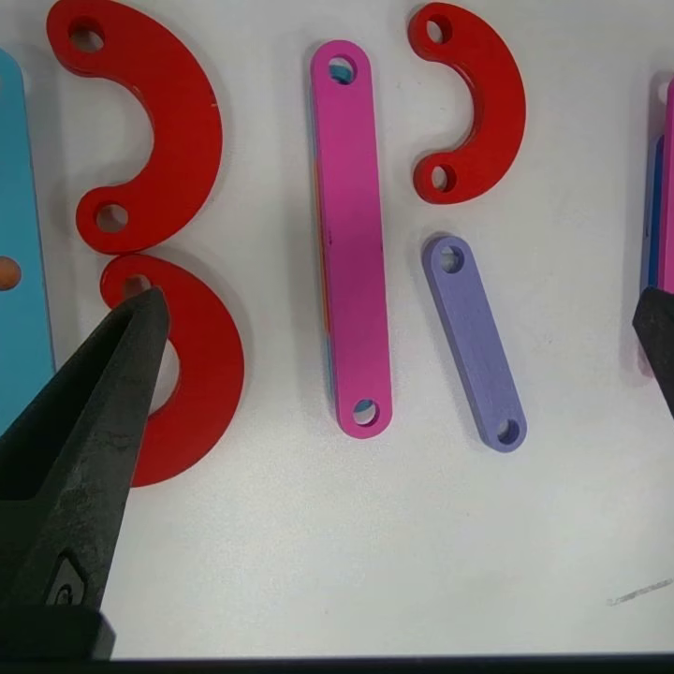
Query: I need the width of the short lilac bar. (Unit: cm)
Result: 1.9
Query: Length of the short lilac bar (longest side) (cm)?
Result: 8.8
Query: Please compute the straight-line distance between the short lilac bar at (474, 343) and the smaller red curve at (481, 102). (Unit: cm)
Result: 8.7
